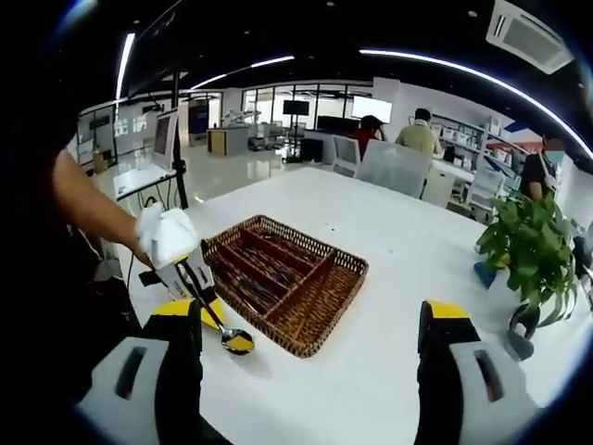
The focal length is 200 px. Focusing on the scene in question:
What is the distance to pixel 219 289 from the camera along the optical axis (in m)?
0.352

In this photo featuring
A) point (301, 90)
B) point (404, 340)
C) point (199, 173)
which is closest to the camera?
point (404, 340)

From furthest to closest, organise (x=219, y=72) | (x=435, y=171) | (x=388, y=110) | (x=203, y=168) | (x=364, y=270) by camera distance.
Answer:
(x=219, y=72) → (x=203, y=168) → (x=388, y=110) → (x=435, y=171) → (x=364, y=270)

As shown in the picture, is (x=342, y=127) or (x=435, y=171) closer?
(x=435, y=171)

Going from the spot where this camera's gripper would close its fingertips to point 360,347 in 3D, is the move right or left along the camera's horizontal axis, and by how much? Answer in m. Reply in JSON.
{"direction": "right", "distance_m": 0.087}

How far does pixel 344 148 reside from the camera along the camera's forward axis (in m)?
2.077

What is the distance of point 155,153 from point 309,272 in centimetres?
87.5

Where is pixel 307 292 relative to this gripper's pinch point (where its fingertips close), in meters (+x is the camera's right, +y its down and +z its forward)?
(-0.011, 0.107, 0.266)

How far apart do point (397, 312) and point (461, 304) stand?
21.8 centimetres

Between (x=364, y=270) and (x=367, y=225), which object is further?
(x=367, y=225)

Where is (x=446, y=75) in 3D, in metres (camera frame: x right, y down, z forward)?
(3.194, -3.225, 2.714)

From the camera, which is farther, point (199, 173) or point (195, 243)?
point (199, 173)

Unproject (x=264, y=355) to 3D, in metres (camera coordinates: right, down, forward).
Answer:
(-0.071, 0.234, 0.262)

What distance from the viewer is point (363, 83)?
4.708m

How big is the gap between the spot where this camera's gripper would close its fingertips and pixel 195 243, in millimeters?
163

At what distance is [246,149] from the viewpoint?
5.207 m

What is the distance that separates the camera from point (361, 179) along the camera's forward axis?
133.3cm

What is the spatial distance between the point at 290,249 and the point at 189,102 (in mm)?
7191

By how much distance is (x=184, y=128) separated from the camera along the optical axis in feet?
17.456

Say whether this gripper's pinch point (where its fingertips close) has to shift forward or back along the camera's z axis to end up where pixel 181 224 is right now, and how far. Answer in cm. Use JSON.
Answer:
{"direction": "forward", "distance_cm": 7.0}

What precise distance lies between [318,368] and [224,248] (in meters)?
0.339

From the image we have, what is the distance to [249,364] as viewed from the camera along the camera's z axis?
24.1 centimetres

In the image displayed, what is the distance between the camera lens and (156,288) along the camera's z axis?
13.08 inches

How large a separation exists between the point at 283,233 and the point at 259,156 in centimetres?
500.3

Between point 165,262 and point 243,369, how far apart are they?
0.210 m

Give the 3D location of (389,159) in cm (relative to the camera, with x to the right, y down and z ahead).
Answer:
(55.4, -37.6, 119.1)

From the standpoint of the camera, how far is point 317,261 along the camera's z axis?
0.480 metres
